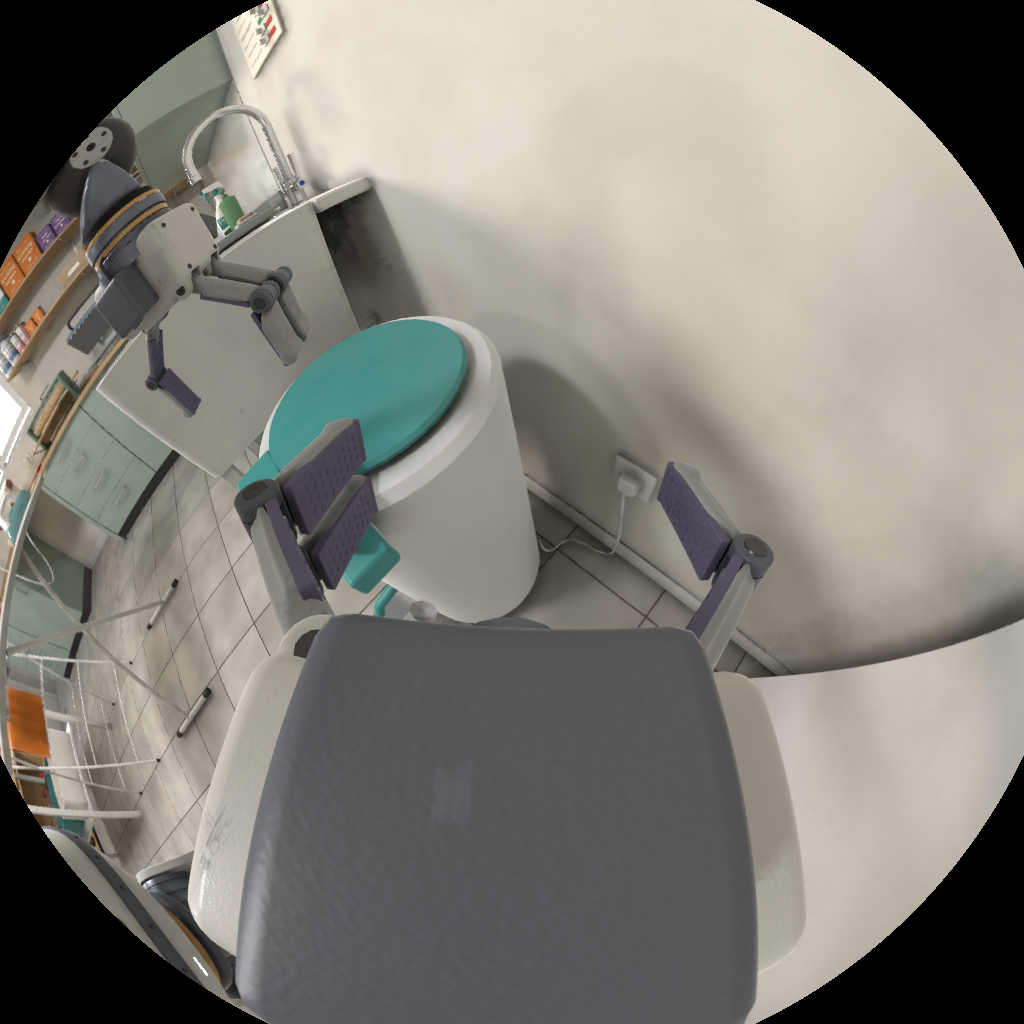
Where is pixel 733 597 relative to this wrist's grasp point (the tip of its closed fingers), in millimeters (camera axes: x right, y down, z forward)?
(54, 37, -61)

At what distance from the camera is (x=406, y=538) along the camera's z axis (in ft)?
1.15

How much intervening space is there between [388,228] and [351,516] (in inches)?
26.59

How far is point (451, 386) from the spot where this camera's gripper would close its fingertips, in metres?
0.23

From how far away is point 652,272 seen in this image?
0.897 ft

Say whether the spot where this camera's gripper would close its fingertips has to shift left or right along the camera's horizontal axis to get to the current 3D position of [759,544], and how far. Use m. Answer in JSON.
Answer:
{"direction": "right", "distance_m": 0.074}

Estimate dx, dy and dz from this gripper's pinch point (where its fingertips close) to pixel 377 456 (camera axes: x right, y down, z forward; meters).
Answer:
(-0.124, -0.034, 0.160)

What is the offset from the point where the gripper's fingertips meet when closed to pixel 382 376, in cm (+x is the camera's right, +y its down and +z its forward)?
(-14.8, -13.7, 21.5)

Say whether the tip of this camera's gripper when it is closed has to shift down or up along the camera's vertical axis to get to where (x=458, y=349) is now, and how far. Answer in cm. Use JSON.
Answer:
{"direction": "up", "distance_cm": 16.5}

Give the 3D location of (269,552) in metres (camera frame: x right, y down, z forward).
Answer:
(-0.054, 0.009, 0.062)

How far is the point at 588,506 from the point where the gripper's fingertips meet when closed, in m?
0.72

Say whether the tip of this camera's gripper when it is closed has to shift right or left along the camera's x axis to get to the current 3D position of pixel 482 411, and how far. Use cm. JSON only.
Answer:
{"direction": "left", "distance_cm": 3.0}

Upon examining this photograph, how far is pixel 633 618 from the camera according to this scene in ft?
2.63

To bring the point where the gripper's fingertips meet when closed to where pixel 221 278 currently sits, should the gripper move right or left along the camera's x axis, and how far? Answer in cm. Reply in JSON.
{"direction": "left", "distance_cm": 19.1}

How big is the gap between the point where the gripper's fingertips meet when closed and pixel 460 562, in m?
0.34

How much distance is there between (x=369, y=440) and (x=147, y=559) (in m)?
2.24

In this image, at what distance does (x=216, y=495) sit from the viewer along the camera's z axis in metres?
1.25

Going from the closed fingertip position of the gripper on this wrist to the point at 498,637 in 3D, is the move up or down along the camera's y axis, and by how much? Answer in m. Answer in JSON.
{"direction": "down", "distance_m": 0.025}

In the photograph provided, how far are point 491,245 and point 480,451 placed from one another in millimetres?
321

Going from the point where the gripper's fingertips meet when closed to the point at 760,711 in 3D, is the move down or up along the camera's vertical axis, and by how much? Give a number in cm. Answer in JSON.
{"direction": "down", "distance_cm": 4.5}
